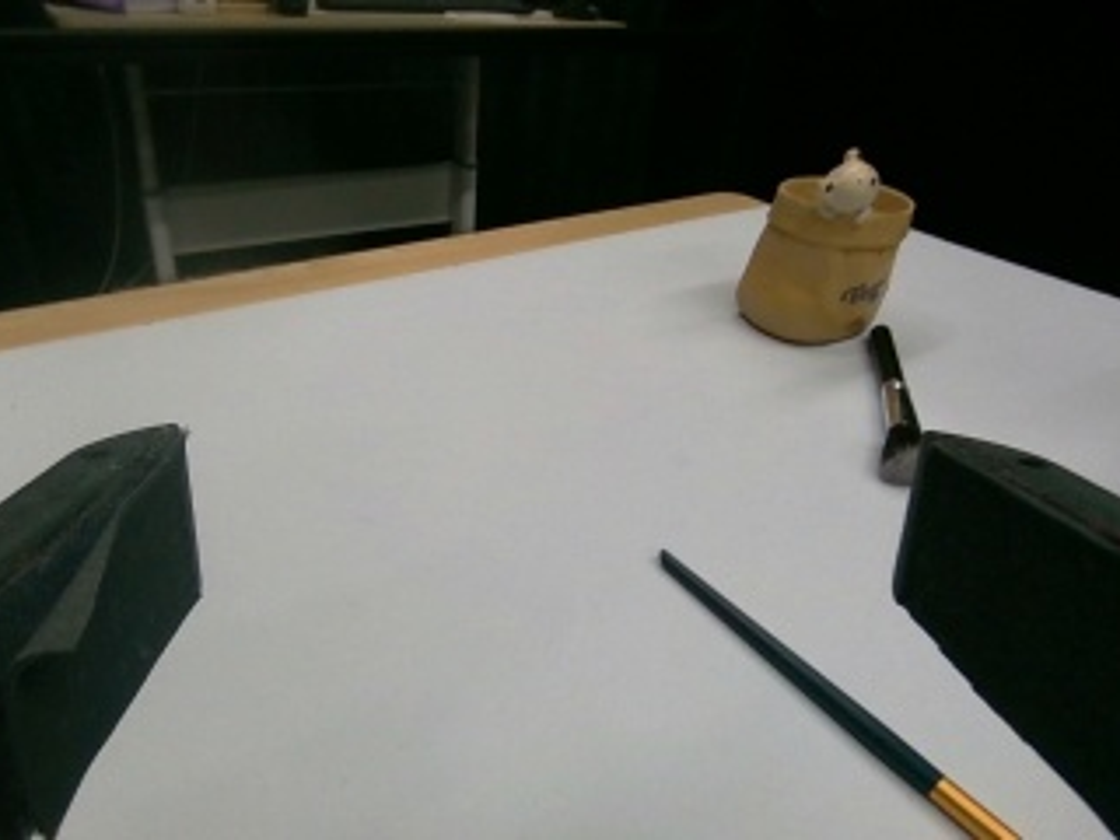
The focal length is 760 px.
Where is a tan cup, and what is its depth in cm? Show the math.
Location: (813, 281)
Endpoints: (764, 233), (887, 284)
Size in pixels = sqrt((887 - 764)**2 + (284 - 233)**2) = 133 px
True size ~ 7.4 cm
Distance = focal length * true size / size in pixels = 760 * 7.4 / 133 = 42.3 cm
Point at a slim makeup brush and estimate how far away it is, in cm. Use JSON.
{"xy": [901, 428], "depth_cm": 34.7}
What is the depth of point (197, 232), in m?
1.69
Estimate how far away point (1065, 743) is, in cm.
7.3
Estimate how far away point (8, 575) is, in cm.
6.1
